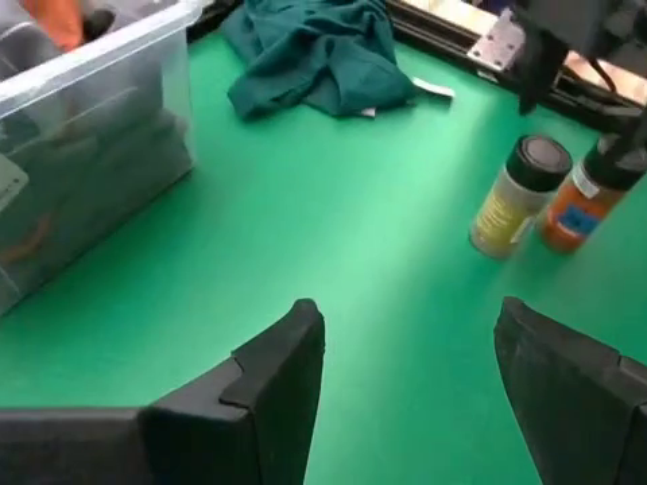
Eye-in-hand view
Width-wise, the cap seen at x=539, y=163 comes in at 1.6 inches.
